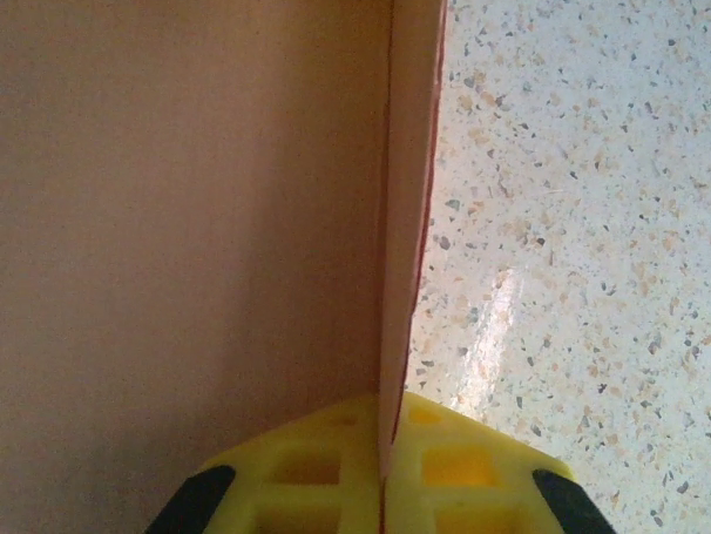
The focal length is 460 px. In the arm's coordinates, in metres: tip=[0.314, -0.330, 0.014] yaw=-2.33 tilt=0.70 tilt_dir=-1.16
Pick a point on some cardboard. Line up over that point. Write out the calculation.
Cardboard: at (217, 135)
Spot straight below the gripper: (373, 414)
Error right in the picture ≈ -0.036 m
Error up in the picture ≈ 0.058 m
Picture right, in the arm's axes = (cos(yaw), sin(yaw)) = (cos(-2.33), sin(-2.33)) = (-0.688, -0.725)
Picture up, in the arm's axes = (-sin(yaw), cos(yaw)) = (0.725, -0.688)
Move = error right × picture right + error up × picture up = -0.036 × (-0.688, -0.725) + 0.058 × (0.725, -0.688) = (0.067, -0.014) m
New position = tip + move = (0.314, -0.330) + (0.067, -0.014) = (0.381, -0.344) m
Distance to move = √(0.067² + (-0.014)²) = 0.068 m
Lined up before moving (within 0.02 m)? 0.068 ≥ 0.02, so no
